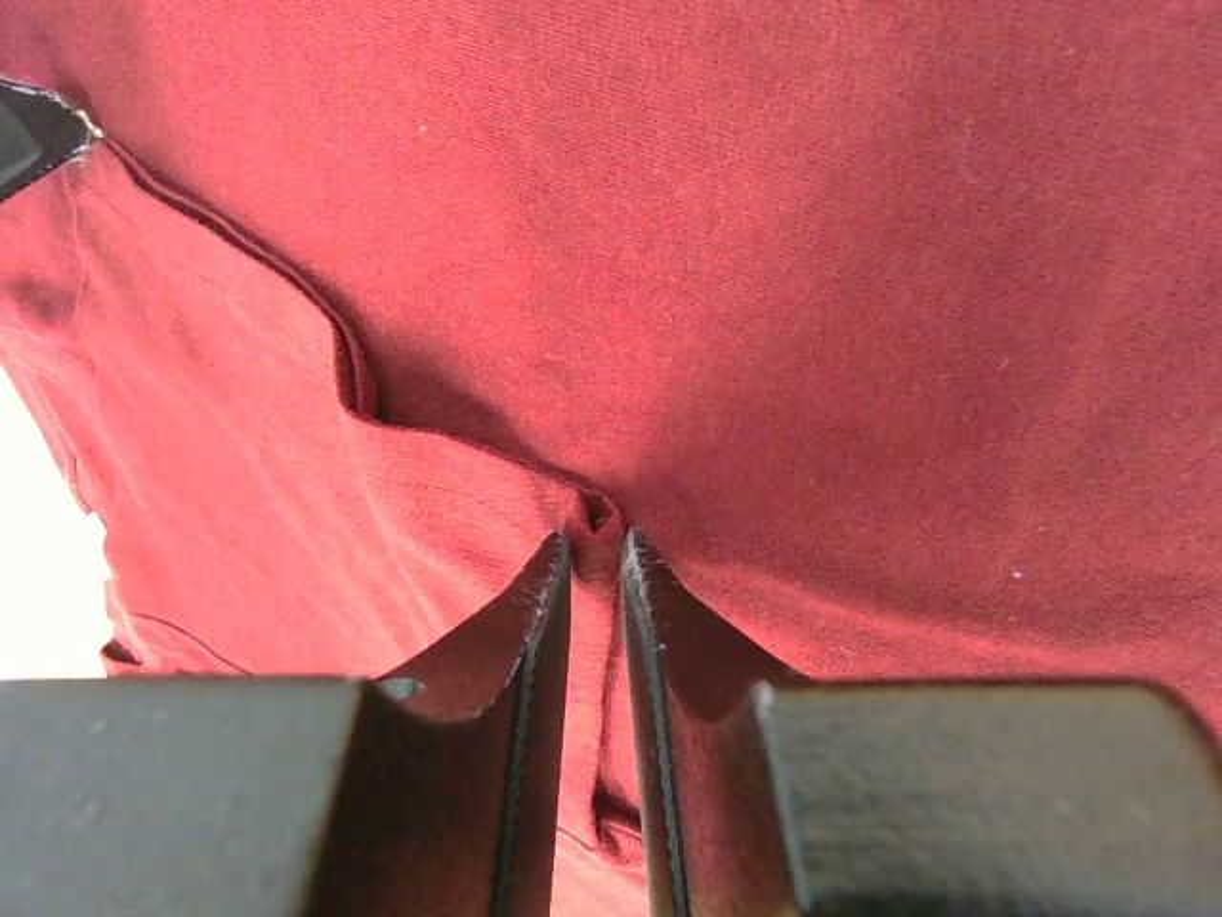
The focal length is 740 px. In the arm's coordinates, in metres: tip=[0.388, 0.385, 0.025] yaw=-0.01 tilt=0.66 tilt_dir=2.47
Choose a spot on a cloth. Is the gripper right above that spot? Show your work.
Cloth: at (829, 295)
Spot straight below the gripper: (597, 556)
Error right in the image ≈ 0.038 m
Error up in the image ≈ 0.057 m
Image right, in the arm's axes = (cos(yaw), sin(yaw)) = (cos(-0.01), sin(-0.01)) = (1.000, -0.010)
Image up, in the arm's axes = (-sin(yaw), cos(yaw)) = (0.010, 1.000)
Move = error right × image right + error up × image up = 0.038 × (1.000, -0.010) + 0.057 × (0.010, 1.000) = (0.039, 0.057) m
New position = tip + move = (0.388, 0.385) + (0.039, 0.057) = (0.427, 0.442) m
Length of the move = √(0.039² + 0.057²) = 0.069 m
Lined up (within 0.02 m)? 0.069 ≥ 0.02, so no
